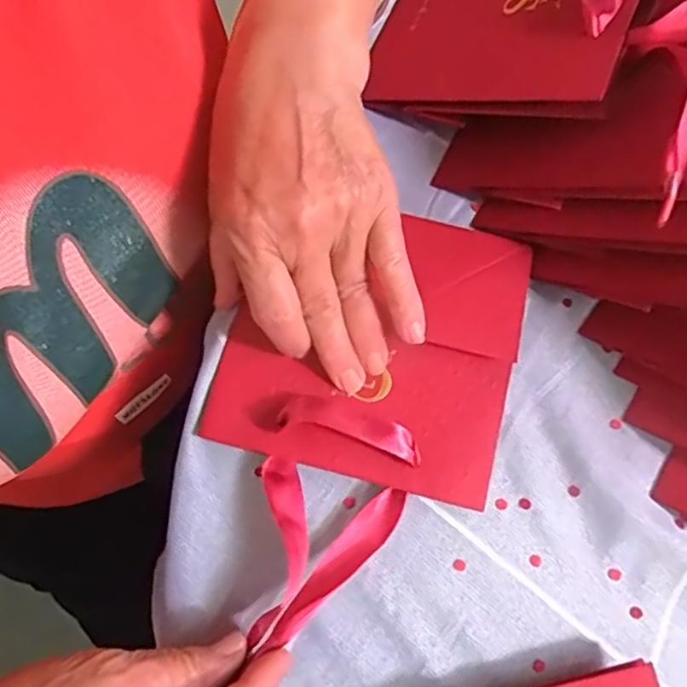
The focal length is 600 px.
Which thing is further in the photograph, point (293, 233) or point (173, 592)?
point (173, 592)

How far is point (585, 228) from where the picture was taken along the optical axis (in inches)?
11.31

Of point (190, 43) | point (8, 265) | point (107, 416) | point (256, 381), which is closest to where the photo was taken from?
point (8, 265)

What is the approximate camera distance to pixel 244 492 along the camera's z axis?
283mm

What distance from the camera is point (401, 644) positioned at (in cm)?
26.6

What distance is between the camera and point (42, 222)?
23.3 cm

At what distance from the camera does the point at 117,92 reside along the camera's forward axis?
0.234m

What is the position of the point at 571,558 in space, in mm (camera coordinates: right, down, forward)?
(107, 101, 280)

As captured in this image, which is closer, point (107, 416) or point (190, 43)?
point (190, 43)

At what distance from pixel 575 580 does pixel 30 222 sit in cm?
28.2

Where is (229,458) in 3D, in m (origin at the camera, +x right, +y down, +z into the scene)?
(-0.054, 0.055, 0.286)

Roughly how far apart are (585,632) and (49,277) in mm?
281

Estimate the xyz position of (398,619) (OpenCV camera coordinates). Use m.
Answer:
(0.025, 0.124, 0.269)

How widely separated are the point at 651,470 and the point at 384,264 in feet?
0.554

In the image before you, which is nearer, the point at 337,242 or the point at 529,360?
the point at 337,242

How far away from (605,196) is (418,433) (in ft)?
0.462

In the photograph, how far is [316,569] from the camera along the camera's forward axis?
268 mm

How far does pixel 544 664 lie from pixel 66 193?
11.30 inches

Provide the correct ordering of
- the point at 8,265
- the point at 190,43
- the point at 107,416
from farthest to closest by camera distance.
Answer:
the point at 107,416 → the point at 190,43 → the point at 8,265

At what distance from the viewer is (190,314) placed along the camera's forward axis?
0.337 m

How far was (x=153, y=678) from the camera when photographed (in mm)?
215

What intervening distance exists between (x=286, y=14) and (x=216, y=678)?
0.266 m

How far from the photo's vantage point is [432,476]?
276 millimetres
